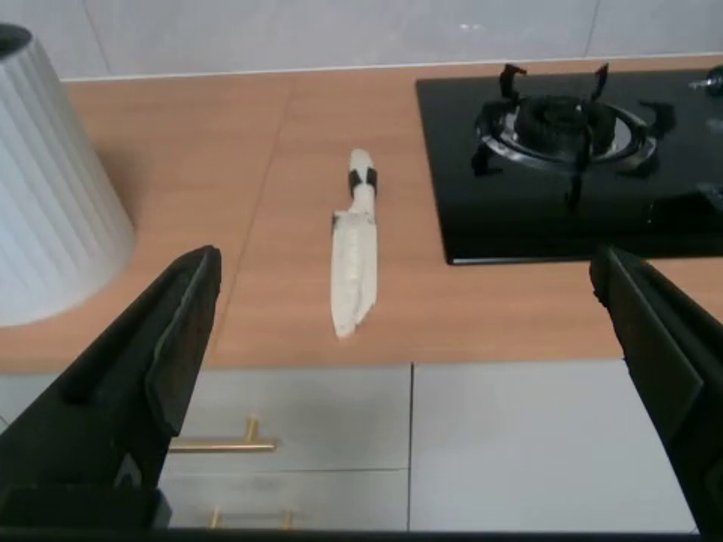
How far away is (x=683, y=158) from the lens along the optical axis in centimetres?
53.7

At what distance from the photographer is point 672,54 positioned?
0.765 m

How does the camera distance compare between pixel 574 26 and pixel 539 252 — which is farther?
pixel 574 26

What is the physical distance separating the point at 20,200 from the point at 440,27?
0.622 metres

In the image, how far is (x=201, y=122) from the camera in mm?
616

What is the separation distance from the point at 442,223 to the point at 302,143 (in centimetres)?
20.7

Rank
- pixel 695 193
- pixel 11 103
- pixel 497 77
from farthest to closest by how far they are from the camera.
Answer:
pixel 497 77 → pixel 695 193 → pixel 11 103

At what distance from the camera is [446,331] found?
392 millimetres

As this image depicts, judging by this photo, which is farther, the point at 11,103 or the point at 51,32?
the point at 51,32

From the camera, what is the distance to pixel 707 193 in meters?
0.494

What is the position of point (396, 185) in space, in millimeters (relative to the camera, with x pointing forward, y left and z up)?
(517, -37, 90)

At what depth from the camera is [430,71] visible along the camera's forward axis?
0.731 meters

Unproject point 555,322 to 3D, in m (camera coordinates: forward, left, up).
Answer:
(0.393, -0.156, -0.042)

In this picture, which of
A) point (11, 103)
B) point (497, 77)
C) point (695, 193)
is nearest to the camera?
point (11, 103)

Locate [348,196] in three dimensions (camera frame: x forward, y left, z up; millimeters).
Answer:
(509, 14, 78)

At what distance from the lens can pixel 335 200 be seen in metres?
0.507

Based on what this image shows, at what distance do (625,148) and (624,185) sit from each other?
2.83 inches

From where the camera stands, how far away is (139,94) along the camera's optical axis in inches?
27.09

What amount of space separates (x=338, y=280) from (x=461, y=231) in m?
0.132

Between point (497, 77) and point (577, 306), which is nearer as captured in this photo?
point (577, 306)

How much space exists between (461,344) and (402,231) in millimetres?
135

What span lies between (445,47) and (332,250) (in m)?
0.478

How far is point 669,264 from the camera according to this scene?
426mm
